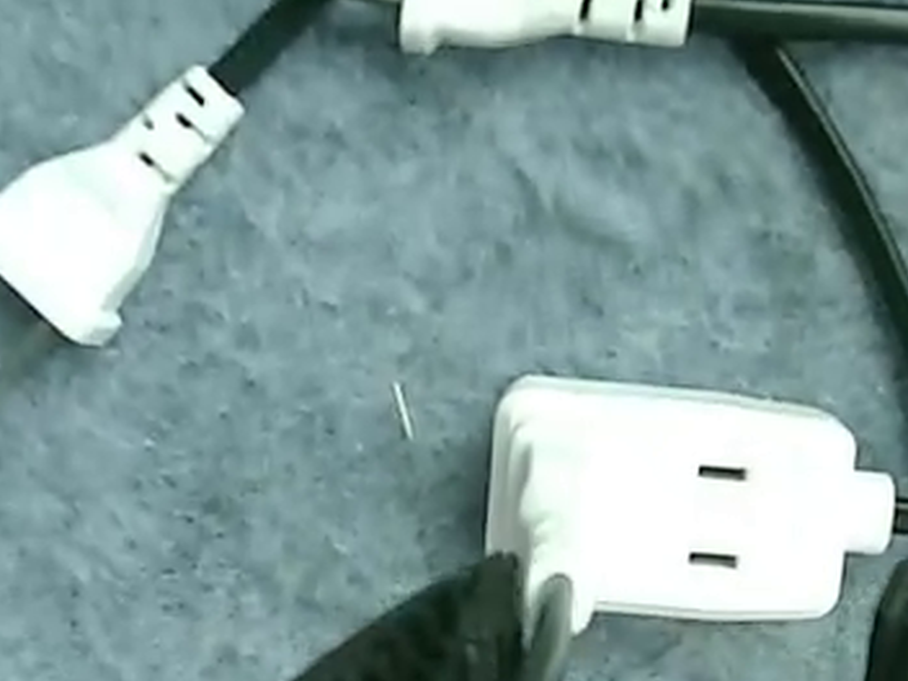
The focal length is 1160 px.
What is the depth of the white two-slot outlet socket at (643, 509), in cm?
16.4
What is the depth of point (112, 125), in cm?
16.6
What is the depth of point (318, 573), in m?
0.17
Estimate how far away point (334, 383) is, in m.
0.17
